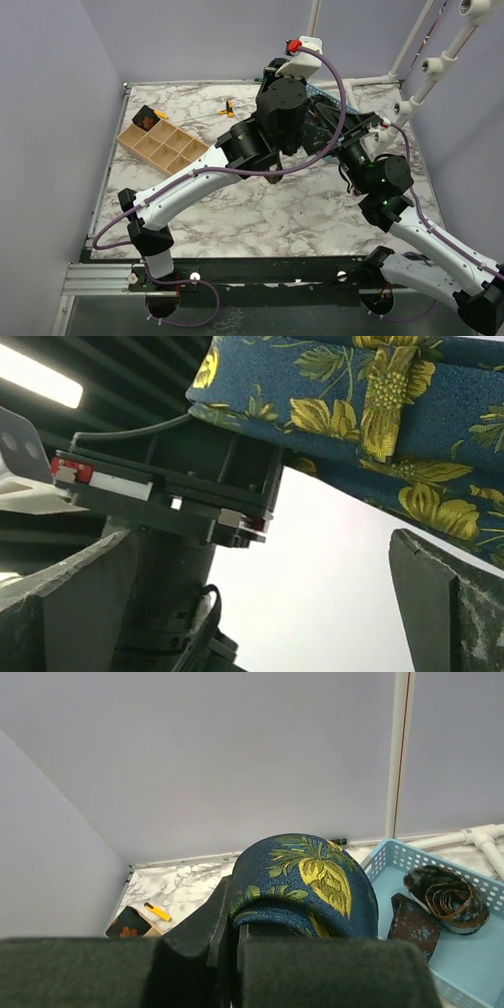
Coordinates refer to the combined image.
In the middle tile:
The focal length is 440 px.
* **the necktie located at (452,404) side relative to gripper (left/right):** right
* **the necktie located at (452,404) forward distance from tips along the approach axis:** 2.0 inches
